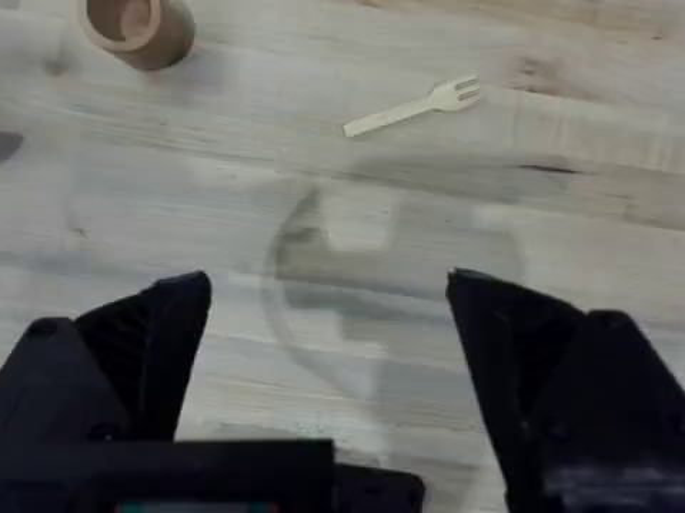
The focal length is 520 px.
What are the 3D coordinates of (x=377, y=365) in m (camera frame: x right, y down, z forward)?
(0.029, 0.092, 0.444)

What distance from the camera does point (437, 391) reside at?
0.45m

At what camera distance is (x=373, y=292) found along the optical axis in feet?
1.43

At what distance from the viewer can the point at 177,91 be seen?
41.2cm

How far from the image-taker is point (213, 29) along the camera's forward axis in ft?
1.33

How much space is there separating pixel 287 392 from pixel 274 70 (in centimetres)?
26.7

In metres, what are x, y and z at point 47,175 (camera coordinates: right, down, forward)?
(-0.241, -0.066, 0.418)

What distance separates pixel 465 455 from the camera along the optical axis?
1.495ft

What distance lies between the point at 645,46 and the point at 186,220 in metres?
0.39

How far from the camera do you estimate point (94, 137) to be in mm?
415

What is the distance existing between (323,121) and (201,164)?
104mm

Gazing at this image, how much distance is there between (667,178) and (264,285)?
0.34m

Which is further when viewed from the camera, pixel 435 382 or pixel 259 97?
pixel 435 382

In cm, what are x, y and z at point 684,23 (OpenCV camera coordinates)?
(26.7, -18.3, 41.3)

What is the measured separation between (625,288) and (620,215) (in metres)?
0.06

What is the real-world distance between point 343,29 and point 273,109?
0.08m

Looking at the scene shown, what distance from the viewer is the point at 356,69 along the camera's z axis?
0.41 m

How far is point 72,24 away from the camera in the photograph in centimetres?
40.4

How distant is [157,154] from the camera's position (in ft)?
1.37
